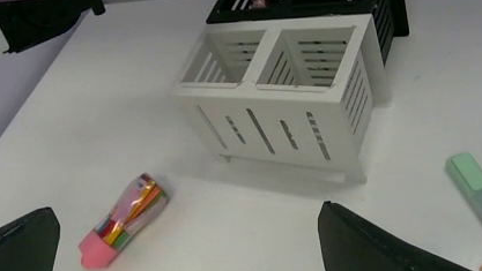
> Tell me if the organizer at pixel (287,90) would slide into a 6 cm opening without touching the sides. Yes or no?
No
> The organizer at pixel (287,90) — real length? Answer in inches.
8.9 in
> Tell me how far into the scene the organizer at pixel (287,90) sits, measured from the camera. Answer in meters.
0.403 m
